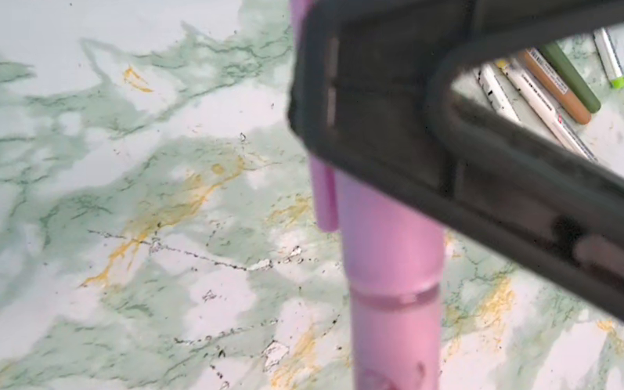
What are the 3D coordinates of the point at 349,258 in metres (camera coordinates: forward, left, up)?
(0.062, -0.005, -0.007)

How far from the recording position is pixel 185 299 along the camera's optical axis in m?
0.220

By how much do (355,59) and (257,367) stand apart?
0.195 m

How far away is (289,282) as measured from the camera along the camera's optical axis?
0.238m

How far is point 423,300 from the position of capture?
6.2 centimetres

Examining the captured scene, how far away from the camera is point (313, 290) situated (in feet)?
0.797

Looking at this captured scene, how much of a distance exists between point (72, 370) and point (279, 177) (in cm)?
10.3

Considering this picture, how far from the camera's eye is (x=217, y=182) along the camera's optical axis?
0.230 meters

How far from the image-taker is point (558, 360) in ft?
0.990

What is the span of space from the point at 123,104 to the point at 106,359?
0.090 m

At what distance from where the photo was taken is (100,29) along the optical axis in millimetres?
219

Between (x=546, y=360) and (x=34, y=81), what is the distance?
286 mm

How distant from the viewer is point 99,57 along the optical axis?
218 mm

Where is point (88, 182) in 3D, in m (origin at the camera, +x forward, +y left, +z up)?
(0.211, 0.080, 0.005)

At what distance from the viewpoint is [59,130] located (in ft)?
0.687

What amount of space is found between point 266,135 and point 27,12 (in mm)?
97

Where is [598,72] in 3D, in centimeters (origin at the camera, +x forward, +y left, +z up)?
(35.3, -21.0, 8.4)

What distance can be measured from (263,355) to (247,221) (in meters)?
0.053
